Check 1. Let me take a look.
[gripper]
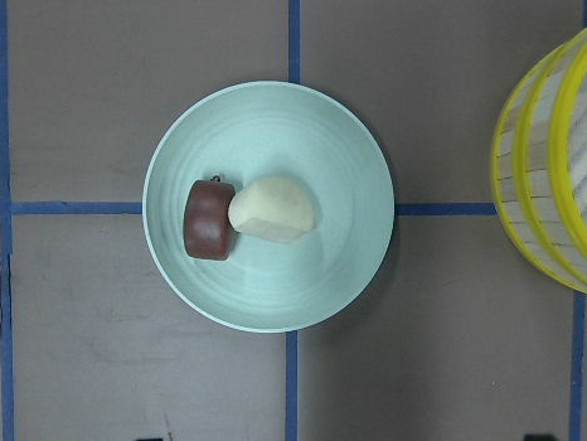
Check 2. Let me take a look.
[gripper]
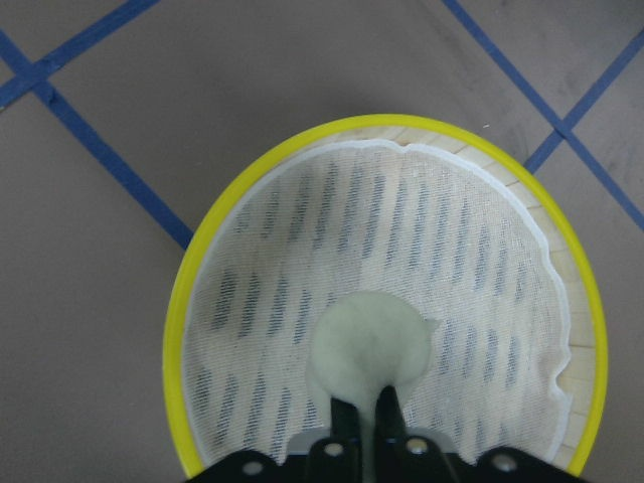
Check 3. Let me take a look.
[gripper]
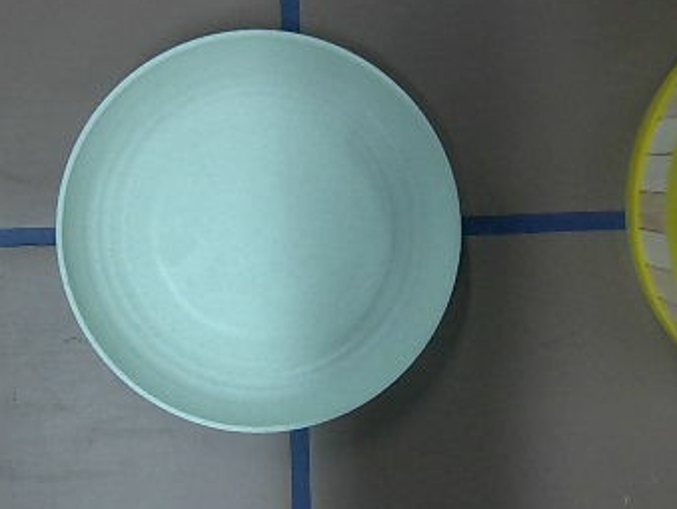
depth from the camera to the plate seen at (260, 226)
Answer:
Roughly 478 mm from the viewpoint.
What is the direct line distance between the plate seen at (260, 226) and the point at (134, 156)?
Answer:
My estimate is 74 mm.
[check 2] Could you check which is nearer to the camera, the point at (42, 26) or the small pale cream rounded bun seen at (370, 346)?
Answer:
The small pale cream rounded bun seen at (370, 346) is the nearer one.
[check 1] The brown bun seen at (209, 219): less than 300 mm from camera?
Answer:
No
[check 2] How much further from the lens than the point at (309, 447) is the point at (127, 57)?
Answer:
Around 138 mm, I think.
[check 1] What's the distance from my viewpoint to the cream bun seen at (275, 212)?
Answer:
Close to 435 mm.
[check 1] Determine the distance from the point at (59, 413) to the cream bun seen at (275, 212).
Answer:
Estimated: 260 mm.
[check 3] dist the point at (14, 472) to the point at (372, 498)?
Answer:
~193 mm
